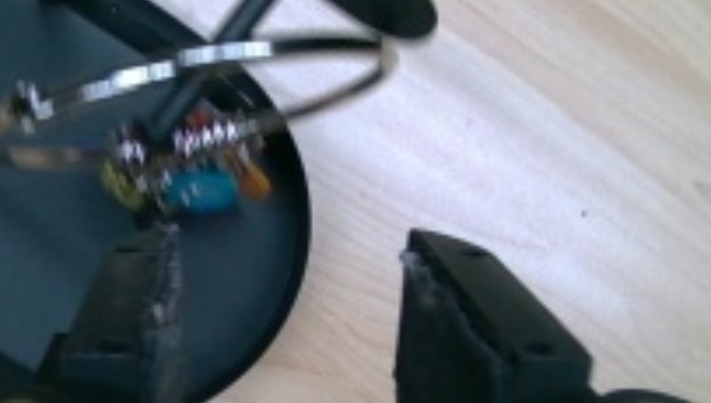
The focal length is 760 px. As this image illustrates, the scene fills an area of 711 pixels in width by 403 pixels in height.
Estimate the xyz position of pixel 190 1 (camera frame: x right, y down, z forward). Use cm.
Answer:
(-6.9, -8.3, 31.7)

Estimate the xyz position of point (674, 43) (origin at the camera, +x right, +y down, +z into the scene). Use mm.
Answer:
(135, -67, 363)

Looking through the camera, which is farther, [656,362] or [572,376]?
[656,362]

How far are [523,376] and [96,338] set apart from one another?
1.67 inches

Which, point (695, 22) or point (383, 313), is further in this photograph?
point (695, 22)

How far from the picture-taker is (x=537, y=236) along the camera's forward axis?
340 millimetres

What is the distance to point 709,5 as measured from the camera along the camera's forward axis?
1.208ft

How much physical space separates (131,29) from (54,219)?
0.08 metres

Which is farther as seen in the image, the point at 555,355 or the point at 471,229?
the point at 471,229

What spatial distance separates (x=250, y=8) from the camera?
0.12 m

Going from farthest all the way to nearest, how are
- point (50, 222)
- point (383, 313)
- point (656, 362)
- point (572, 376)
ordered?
point (656, 362), point (383, 313), point (50, 222), point (572, 376)

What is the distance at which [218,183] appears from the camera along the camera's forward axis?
0.30 meters

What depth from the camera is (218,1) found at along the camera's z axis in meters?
0.32

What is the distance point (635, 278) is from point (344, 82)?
15.1 cm

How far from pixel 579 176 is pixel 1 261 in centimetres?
24.5

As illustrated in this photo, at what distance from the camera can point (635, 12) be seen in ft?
1.18

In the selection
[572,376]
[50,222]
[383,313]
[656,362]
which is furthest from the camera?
[656,362]

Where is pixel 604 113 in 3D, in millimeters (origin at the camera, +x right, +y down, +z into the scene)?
(104, -37, 353)

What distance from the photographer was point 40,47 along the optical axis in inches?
11.72

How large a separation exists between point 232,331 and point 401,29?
0.652ft

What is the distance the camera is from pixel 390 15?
0.13 meters

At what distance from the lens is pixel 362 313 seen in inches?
12.57
